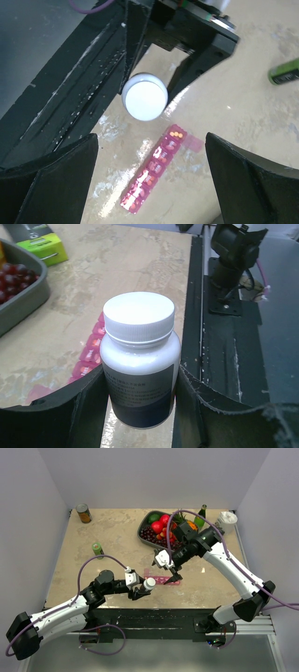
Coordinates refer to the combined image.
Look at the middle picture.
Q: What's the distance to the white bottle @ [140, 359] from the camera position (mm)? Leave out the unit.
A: 92
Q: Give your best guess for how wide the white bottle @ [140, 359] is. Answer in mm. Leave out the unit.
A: 44
